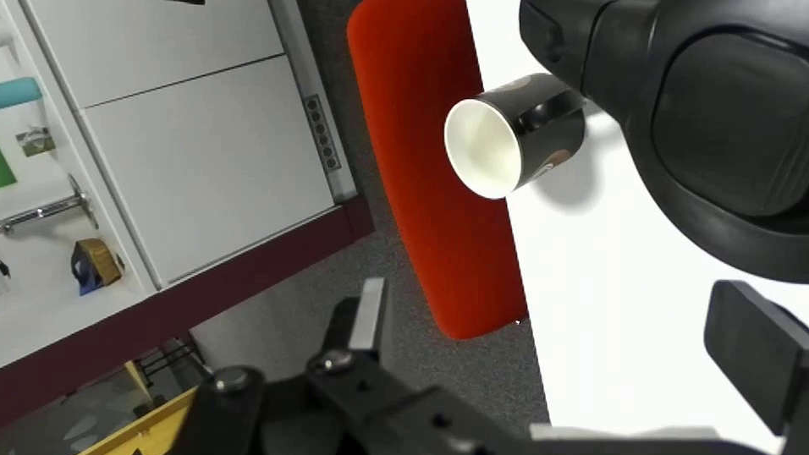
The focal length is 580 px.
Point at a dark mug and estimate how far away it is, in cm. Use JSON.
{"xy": [533, 128], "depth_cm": 45.9}
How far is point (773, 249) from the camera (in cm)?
19.3
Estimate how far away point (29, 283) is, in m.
2.096
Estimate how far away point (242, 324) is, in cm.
446.8
